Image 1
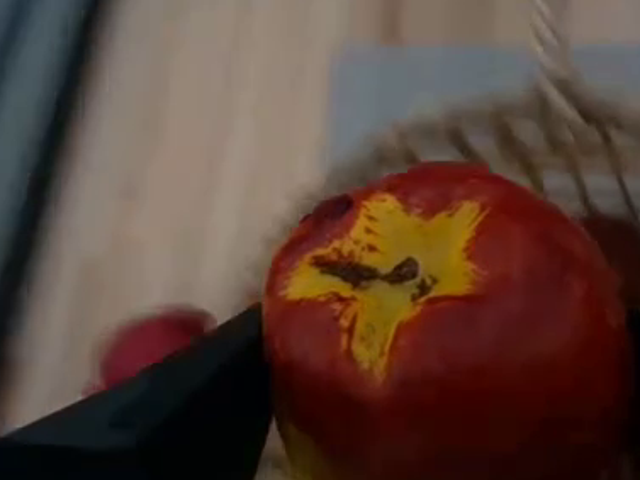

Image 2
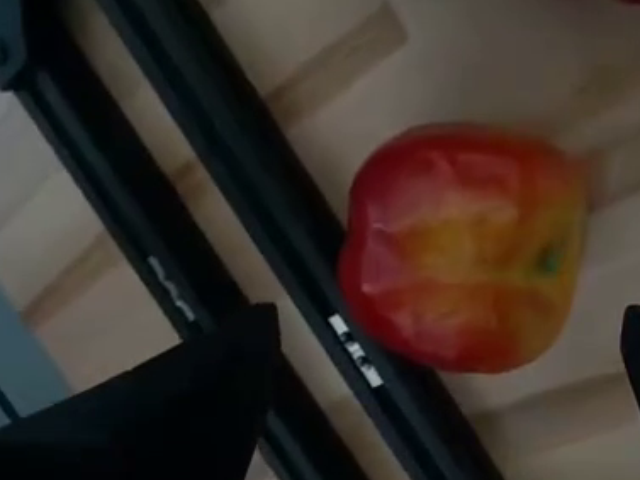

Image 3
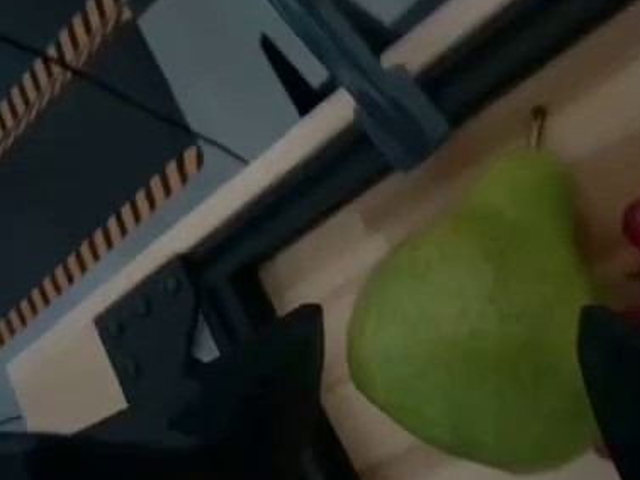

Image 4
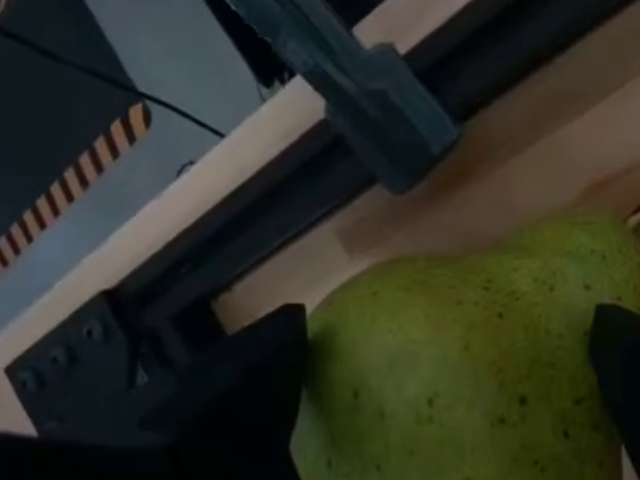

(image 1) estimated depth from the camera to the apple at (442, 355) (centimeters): 7.3
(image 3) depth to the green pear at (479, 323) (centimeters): 12.3
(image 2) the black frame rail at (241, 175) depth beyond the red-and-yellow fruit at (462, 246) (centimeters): 6.5
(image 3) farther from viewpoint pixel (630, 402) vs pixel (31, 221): pixel (31, 221)
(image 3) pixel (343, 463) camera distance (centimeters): 22.3
